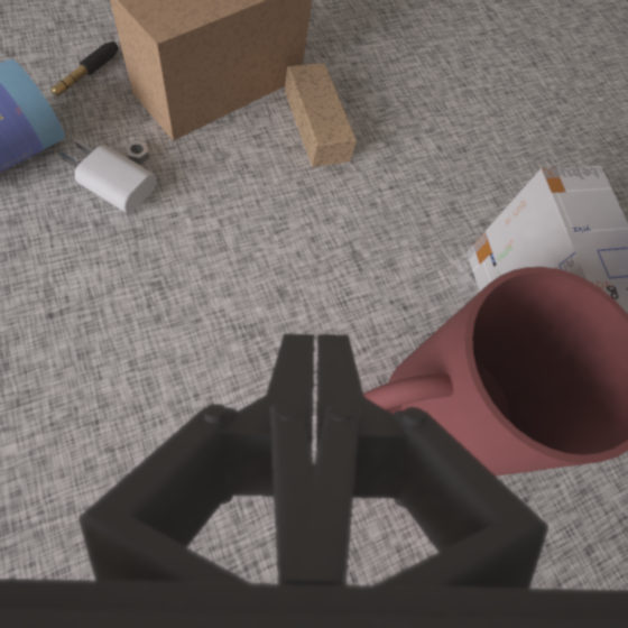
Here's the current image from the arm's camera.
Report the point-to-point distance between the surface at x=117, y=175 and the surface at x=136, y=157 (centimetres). 3
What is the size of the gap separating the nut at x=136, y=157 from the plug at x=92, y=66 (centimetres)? 6
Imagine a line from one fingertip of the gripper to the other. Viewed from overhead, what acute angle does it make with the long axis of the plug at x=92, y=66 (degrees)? 59
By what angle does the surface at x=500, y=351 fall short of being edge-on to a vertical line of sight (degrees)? 0
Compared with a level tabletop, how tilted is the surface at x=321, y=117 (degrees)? 0
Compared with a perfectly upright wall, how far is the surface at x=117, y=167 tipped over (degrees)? 90
